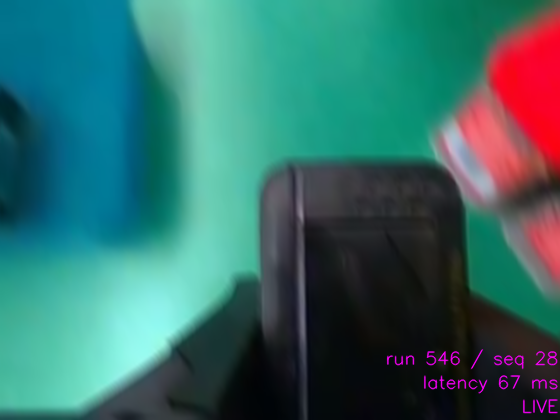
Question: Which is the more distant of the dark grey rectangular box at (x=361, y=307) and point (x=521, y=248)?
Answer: Point (x=521, y=248).

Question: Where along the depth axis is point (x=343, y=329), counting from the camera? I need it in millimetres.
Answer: About 79 mm.

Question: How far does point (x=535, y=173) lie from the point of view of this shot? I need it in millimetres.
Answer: About 194 mm.

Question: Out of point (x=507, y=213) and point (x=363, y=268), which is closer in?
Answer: Point (x=363, y=268).

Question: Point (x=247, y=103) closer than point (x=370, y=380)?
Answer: No.

